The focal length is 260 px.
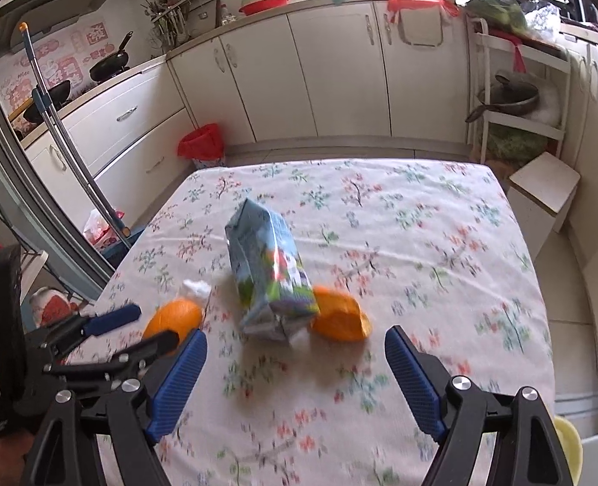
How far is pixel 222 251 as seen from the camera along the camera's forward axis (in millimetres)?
282

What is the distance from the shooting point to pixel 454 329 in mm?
163

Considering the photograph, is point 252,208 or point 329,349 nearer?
point 329,349

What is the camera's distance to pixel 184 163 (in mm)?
1343

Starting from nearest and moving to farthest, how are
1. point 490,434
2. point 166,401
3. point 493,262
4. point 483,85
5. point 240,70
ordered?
point 166,401
point 490,434
point 493,262
point 483,85
point 240,70

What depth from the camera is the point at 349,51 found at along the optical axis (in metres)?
0.864

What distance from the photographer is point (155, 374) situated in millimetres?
73

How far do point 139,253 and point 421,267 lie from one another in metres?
0.348

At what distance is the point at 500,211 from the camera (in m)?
0.224

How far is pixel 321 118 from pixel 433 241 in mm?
1108

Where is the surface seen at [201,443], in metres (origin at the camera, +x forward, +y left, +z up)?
(0.141, 0.072, -0.145)

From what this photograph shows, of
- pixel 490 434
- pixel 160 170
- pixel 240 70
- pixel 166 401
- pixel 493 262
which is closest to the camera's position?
pixel 166 401

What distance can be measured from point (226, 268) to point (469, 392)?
0.241m

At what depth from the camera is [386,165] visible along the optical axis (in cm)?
32.4

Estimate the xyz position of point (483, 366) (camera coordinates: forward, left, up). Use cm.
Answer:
(13.5, -13.0, -8.4)

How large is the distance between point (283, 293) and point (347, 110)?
1147 millimetres

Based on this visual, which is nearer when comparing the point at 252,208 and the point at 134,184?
the point at 252,208

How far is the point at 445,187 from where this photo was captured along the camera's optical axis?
0.883ft

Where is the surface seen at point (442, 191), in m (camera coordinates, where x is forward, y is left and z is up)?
(0.267, -0.165, 0.062)

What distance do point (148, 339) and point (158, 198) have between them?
4.198 feet

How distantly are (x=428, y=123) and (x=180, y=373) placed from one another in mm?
1234

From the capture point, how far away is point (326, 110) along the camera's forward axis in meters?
1.117

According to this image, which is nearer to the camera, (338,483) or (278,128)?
(338,483)
